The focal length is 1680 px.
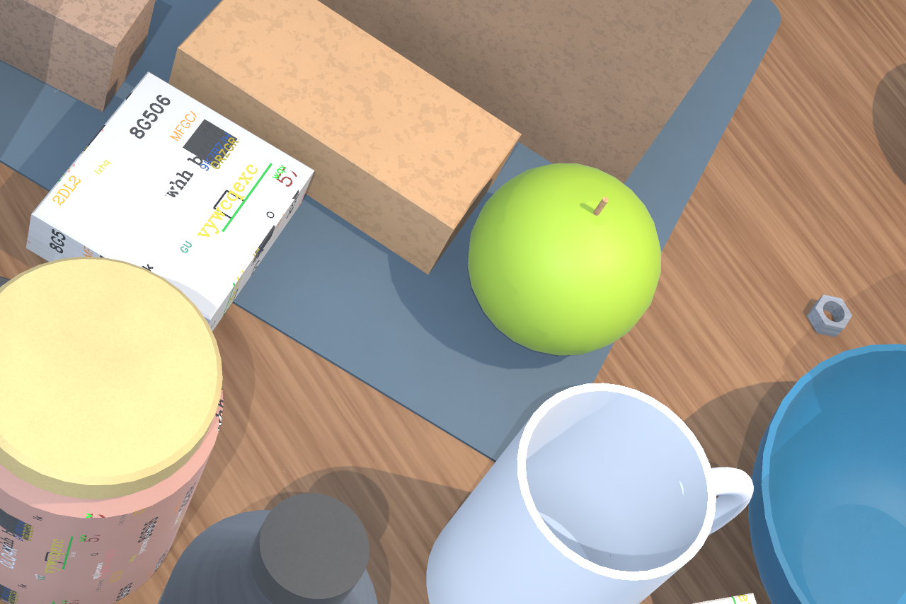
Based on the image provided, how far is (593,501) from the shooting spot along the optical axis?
0.649 metres

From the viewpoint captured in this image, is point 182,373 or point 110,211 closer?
point 182,373

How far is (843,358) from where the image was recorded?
681mm

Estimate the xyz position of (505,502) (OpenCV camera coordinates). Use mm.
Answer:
(18, 68, 568)

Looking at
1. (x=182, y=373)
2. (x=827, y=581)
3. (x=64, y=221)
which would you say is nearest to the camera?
(x=182, y=373)

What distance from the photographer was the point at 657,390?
72.4cm

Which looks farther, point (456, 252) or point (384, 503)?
point (456, 252)

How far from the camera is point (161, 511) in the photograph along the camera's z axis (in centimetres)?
54.0

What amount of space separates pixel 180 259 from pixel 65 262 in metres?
0.118

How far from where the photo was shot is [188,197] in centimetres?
66.7

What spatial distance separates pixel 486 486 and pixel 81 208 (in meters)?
0.195

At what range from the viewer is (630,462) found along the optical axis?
0.617 metres

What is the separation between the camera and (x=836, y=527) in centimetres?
71.2

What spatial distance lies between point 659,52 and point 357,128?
0.419 feet

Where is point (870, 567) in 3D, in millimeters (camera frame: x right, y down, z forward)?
(176, 112, 707)

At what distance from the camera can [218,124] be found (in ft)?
2.259

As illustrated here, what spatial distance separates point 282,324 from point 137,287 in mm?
148
